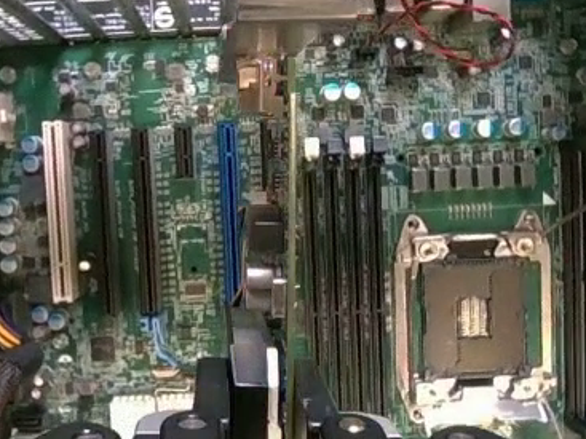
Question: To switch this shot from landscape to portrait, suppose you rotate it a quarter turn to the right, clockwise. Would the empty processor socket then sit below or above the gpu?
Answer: below

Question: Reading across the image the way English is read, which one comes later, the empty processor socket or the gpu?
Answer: the empty processor socket

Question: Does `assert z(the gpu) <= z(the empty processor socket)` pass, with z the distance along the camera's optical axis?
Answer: yes

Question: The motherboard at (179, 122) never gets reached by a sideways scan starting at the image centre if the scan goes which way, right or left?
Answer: right

